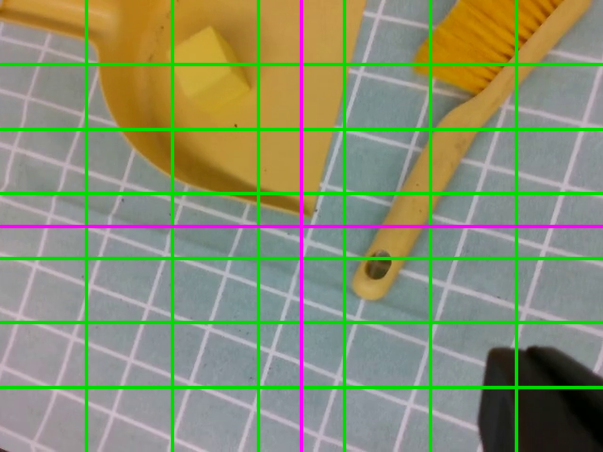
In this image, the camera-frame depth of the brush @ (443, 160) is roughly 35.8 centimetres.
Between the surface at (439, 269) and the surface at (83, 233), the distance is 25.8 centimetres.
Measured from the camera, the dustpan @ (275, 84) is 40.3 centimetres away.
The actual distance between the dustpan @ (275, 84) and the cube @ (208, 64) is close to 4.7 centimetres.
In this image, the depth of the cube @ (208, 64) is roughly 38.8 centimetres.
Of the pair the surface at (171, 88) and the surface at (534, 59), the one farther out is the surface at (171, 88).
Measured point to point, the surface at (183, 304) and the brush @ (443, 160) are 20.3 centimetres apart.
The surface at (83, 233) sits 42.6 centimetres from the camera.
